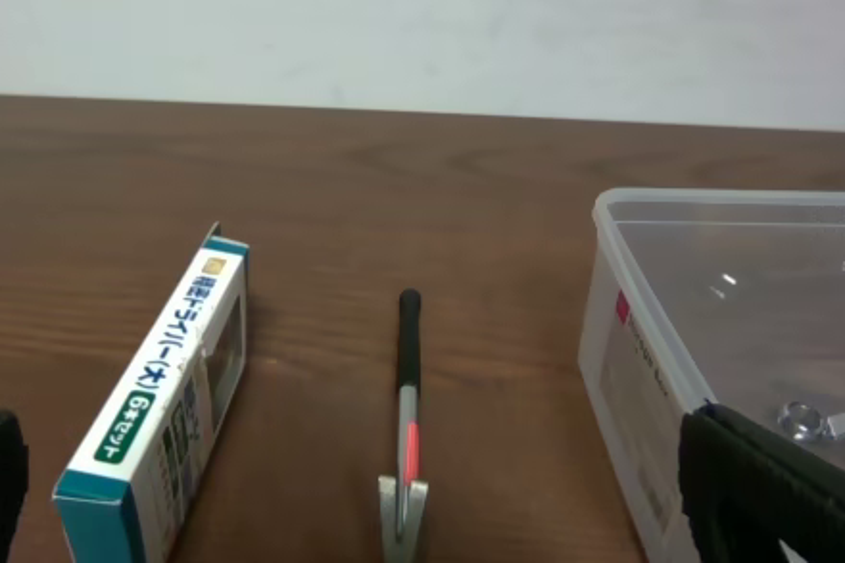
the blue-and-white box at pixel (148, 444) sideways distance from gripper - Left 7.2 cm.
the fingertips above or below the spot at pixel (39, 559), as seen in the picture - Above.
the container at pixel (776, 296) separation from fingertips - 31.2 cm.
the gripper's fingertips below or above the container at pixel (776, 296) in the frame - Below.
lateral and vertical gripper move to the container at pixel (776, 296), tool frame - Right 21.2 cm, then down 10.7 cm.
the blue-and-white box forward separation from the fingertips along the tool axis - 7.7 cm.
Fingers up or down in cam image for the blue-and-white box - Down.
